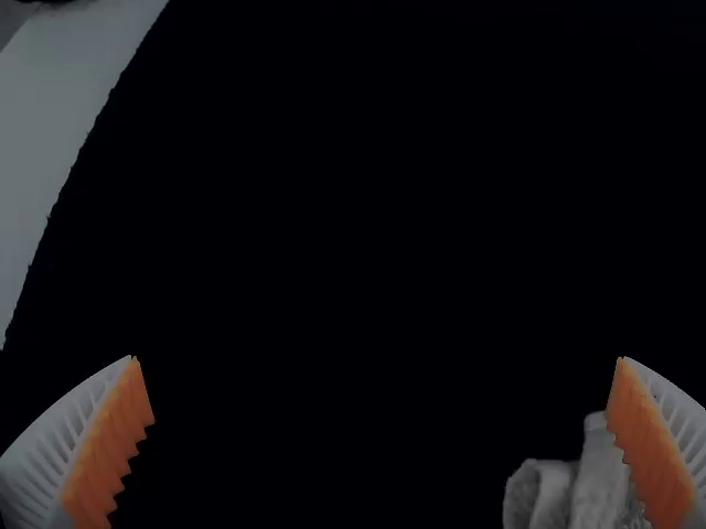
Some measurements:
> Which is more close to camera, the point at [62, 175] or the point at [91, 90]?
point at [62, 175]
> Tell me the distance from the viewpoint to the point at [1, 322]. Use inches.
10.9
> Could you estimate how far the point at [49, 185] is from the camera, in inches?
13.3
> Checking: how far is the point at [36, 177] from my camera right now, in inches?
13.5
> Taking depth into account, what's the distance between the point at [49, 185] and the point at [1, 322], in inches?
4.2
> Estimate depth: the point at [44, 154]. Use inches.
14.1
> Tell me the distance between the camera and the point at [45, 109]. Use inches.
15.4
